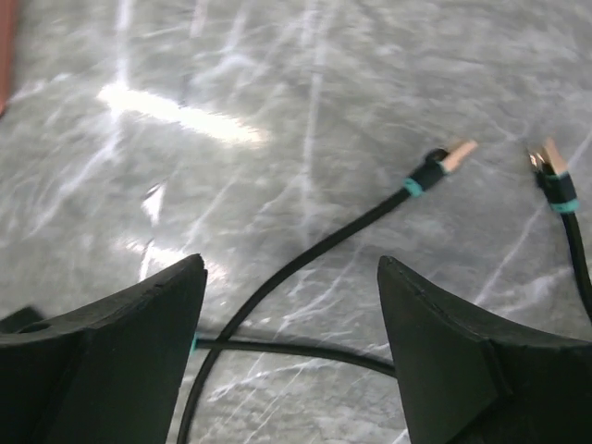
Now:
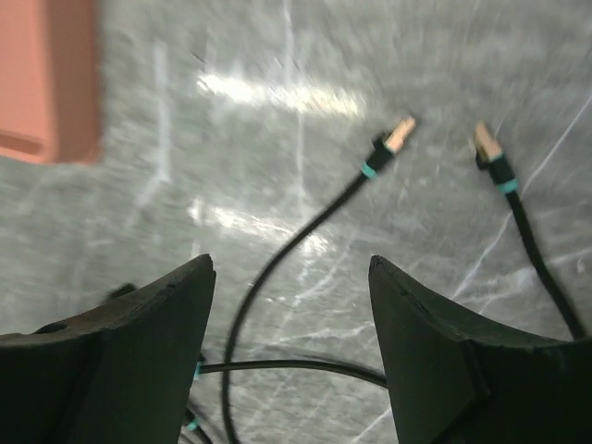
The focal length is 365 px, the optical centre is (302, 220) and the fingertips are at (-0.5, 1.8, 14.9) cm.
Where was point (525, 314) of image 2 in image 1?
[539, 326]
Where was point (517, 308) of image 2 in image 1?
[533, 320]
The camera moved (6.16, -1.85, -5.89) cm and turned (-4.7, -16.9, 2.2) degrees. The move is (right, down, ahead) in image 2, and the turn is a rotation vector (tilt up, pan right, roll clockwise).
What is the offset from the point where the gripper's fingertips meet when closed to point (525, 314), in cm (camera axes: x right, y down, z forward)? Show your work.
Same point in image 1: (539, 326)
Lens distortion: small
Corrected for the turn = (539, 326) rotated by (4.7, 16.9, -2.2) degrees = (731, 306)
Parallax in x = 731 - 525 = 206 px
Pixels from centre = 731 - 302 = 429 px
Depth = (focal length × move right - pixels from centre × move ahead) / parallax = (365 × 6.16 - 429 × (-5.89)) / 206 = (2248.4 - (-2526.81)) / 206 = 4775.21 / 206 = 23.2 cm
Right of the camera = (x - centre x) × depth / focal length = (525 - 302) × 23.2 / 365 = 14.2 cm
Down from the camera = (y - centre y) × depth / focal length = (314 - 220) × 23.2 / 365 = 6.0 cm
Offset = (right, down, depth) - fingertips = (14.2, 6.0, 23.2) - (-0.5, 1.8, 14.9) = (14.7, 4.2, 8.3) cm
Between the fingers? no
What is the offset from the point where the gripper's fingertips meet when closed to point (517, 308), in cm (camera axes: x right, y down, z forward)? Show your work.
Same point in image 1: (533, 320)
Lens distortion: small
Corrected for the turn = (533, 320) rotated by (4.7, 16.9, -2.2) degrees = (722, 299)
Parallax in x = 722 - 517 = 205 px
Pixels from centre = 722 - 302 = 420 px
Depth = (focal length × move right - pixels from centre × move ahead) / parallax = (365 × 6.16 - 420 × (-5.89)) / 205 = (2248.4 - (-2473.8)) / 205 = 4722.2 / 205 = 23.0 cm
Right of the camera ≈ 13.7 cm
Down from the camera ≈ 5.6 cm
Offset = (right, down, depth) - fingertips = (13.7, 5.6, 23.0) - (-0.5, 1.8, 14.9) = (14.2, 3.8, 8.1) cm
Between the fingers? no
